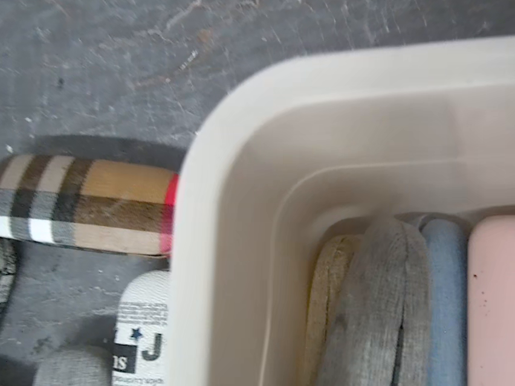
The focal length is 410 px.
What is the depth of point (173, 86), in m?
0.314
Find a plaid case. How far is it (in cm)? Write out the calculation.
Pixel: (59, 200)
Opposite edges: (72, 246), (82, 159)
Size in the image = sqrt((82 - 72)^2 + (246 - 159)^2) = 88 px
Physical size: about 5.7 cm
Depth = focal length * physical size / size in the image = 410 * 5.7 / 88 = 26.6 cm
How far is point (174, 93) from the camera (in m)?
0.313
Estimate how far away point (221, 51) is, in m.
0.311
